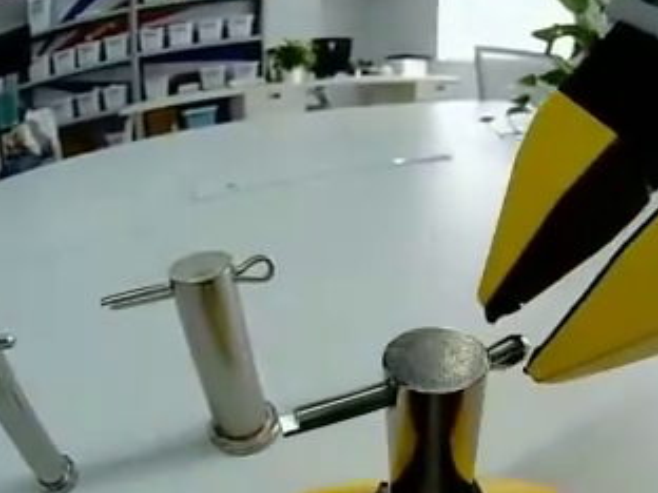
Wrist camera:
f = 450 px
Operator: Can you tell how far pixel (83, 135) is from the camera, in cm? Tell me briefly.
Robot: From the viewpoint of this photo, pixel (83, 135) is 450.1 cm away.
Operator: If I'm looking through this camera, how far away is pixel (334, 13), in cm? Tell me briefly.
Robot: Pixel (334, 13) is at a depth of 514.7 cm.
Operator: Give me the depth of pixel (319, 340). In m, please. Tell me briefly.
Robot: The distance from the camera to pixel (319, 340) is 0.196 m.
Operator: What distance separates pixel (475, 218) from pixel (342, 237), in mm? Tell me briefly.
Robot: The 3D distance between pixel (475, 218) and pixel (342, 237) comes to 102 mm.
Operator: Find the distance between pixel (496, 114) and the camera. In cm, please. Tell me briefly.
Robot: The distance from the camera to pixel (496, 114) is 92.3 cm.
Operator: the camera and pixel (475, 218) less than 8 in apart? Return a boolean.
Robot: False
